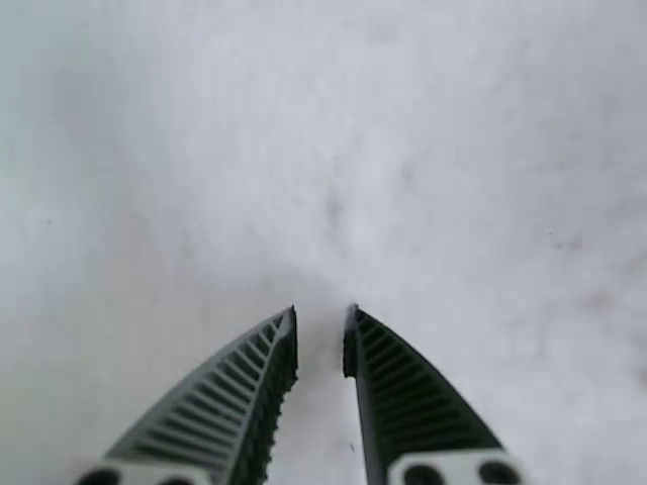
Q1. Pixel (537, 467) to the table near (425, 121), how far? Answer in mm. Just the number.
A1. 115

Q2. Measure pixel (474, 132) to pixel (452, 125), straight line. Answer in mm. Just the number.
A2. 8

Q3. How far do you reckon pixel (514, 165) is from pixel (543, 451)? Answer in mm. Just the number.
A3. 90

